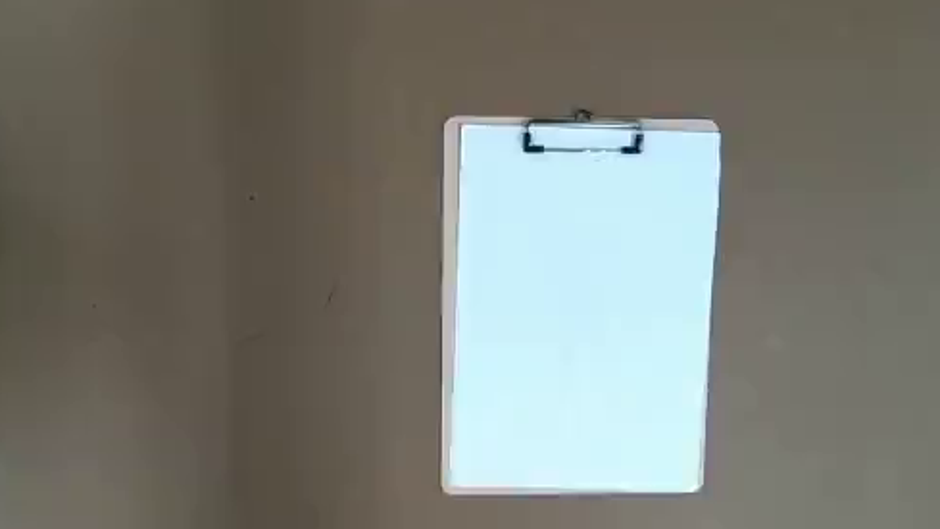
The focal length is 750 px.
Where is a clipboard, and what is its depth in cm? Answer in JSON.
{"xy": [583, 214], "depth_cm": 60.4}
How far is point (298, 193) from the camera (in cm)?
59.9
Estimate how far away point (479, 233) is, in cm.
60.4
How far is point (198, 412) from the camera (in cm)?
61.4
